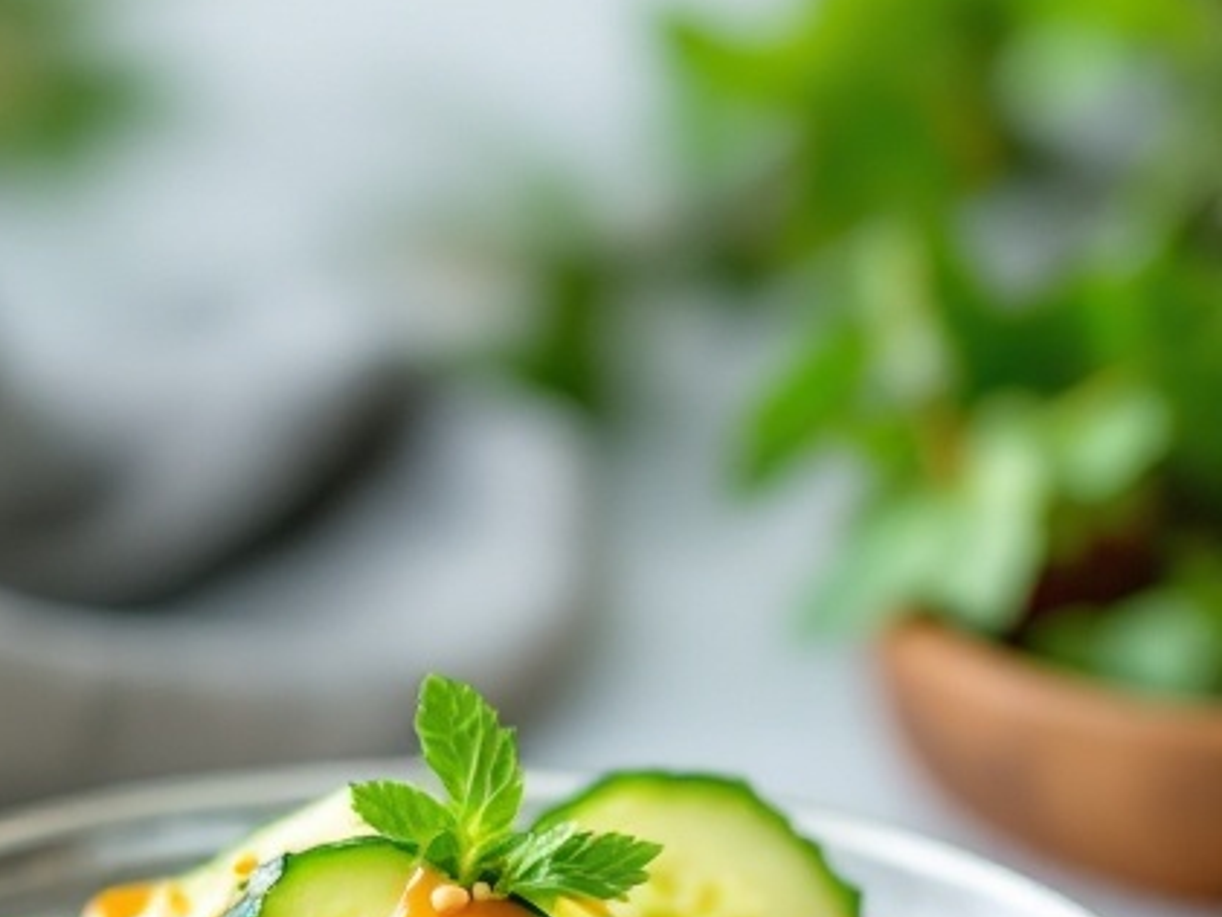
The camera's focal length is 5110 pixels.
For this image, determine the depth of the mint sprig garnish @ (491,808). 49.1 cm.
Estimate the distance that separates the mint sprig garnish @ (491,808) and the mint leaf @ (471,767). 0.7 cm.
